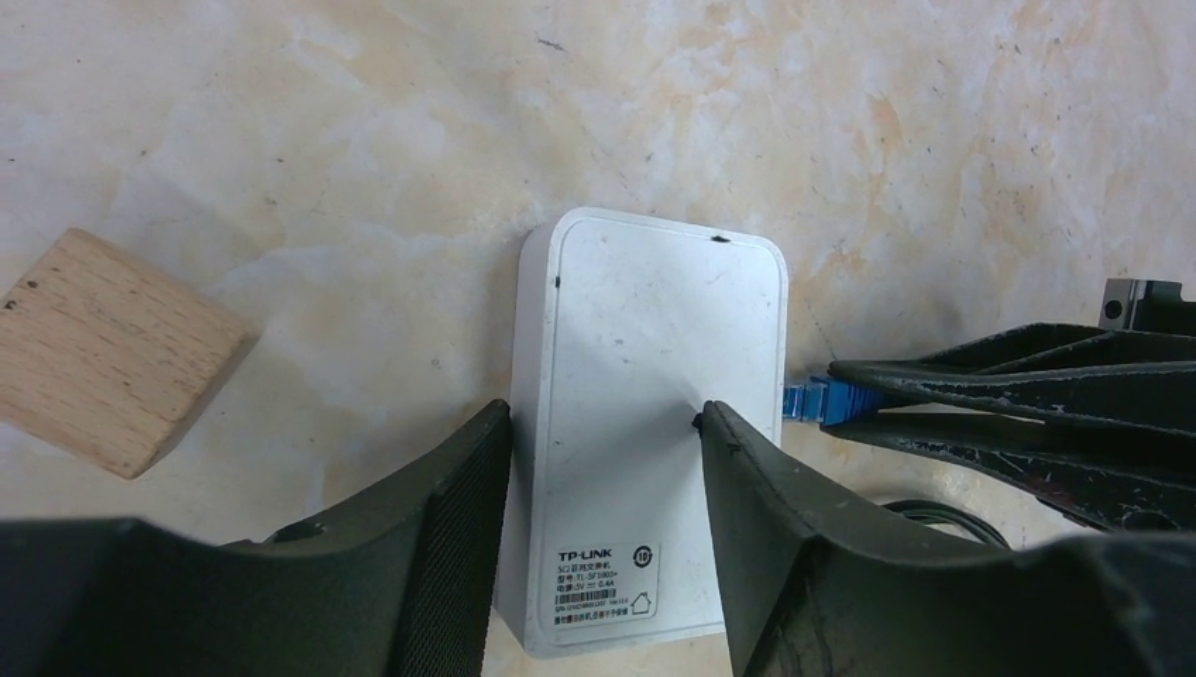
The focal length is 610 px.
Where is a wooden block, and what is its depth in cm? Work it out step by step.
Position in the image: (121, 349)
Opposite edges: (55, 443), (157, 271)
Size in the image = sqrt((157 - 55)^2 + (443 - 271)^2) = 200 px
Physical size ≈ 3.0 cm
Depth = focal length * physical size / size in the image = 610 * 3.0 / 200 = 9.2 cm
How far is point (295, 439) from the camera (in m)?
0.133
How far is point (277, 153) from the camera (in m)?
0.132
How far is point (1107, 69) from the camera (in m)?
0.277
